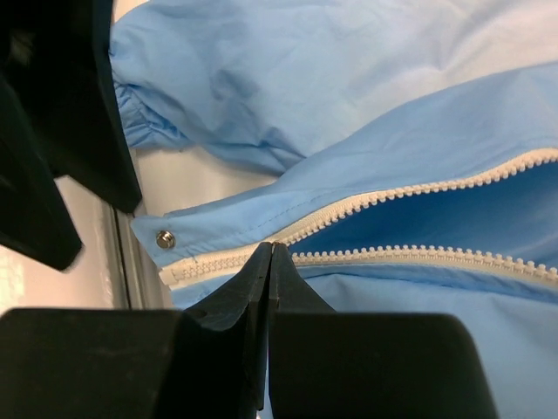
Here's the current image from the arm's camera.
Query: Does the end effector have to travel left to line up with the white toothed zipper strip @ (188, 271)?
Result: yep
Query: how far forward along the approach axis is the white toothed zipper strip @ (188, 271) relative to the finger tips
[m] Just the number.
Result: 0.005
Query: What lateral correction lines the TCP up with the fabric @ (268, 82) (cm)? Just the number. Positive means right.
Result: -1.3
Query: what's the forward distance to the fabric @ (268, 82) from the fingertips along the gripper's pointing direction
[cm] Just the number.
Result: 21.1
